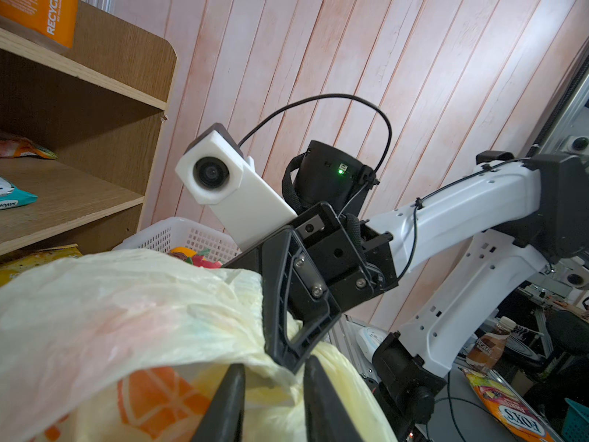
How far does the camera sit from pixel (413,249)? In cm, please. about 27.5 centimeters
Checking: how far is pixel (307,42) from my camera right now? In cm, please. about 58.4 centimeters
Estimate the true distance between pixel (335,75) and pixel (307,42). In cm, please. about 9.4 centimeters
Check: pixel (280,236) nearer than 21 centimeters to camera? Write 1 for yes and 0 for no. 1
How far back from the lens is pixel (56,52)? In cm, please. about 24.5 centimeters
